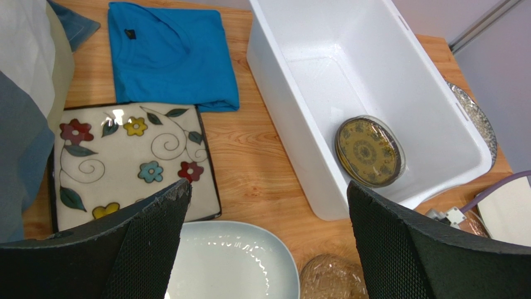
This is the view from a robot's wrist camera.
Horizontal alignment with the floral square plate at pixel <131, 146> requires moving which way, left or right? The floral square plate at pixel <131, 146>? left.
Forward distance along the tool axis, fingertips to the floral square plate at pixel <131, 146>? 19.3 centimetres.
